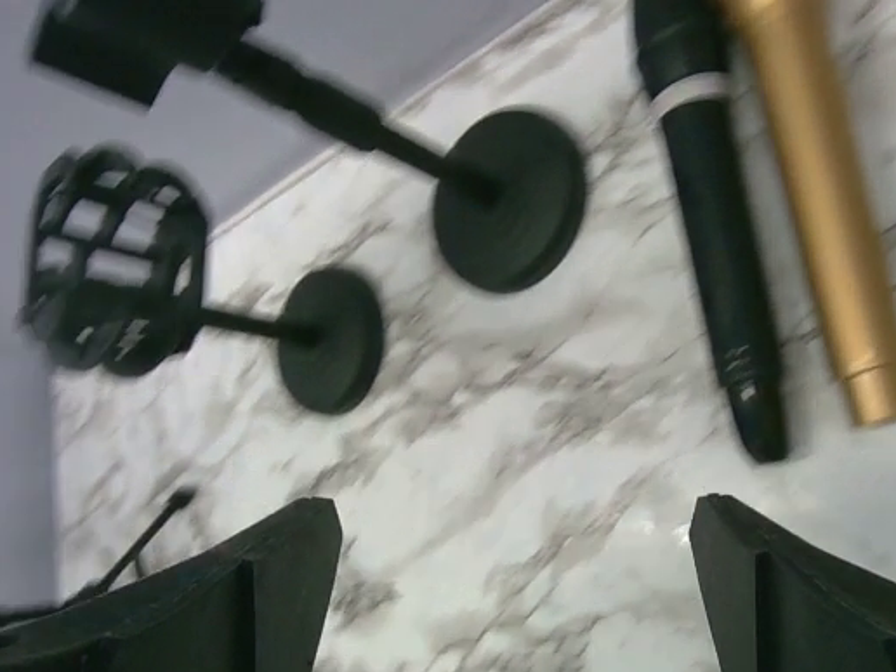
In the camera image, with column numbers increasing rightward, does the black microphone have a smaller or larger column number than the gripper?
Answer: larger
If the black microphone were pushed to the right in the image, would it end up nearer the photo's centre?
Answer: no
